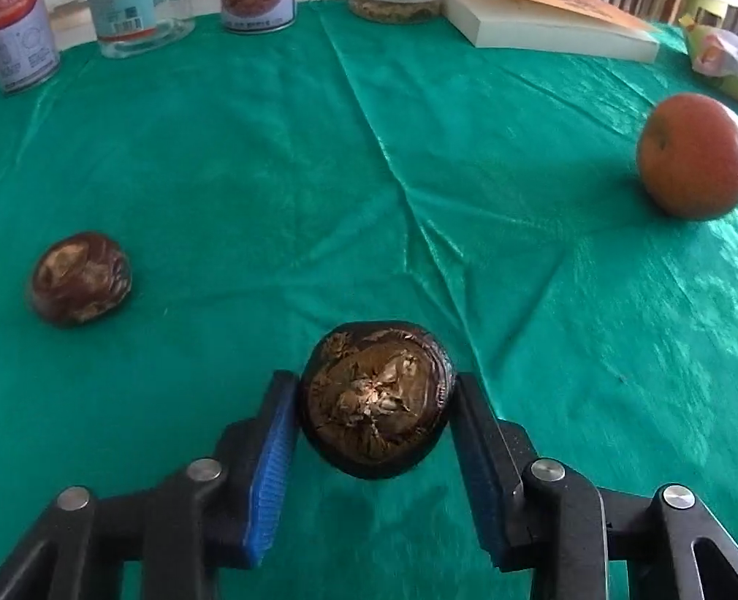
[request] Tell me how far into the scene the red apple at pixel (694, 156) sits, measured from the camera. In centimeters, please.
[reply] 16.5 centimeters.
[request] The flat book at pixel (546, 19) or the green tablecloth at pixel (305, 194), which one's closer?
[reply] The green tablecloth.
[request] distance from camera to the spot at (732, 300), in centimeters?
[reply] 17.1 centimeters.
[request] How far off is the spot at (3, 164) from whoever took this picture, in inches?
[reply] 8.1 inches.
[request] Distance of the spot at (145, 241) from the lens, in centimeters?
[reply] 17.6 centimeters.
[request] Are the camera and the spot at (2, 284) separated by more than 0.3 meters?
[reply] Nope.
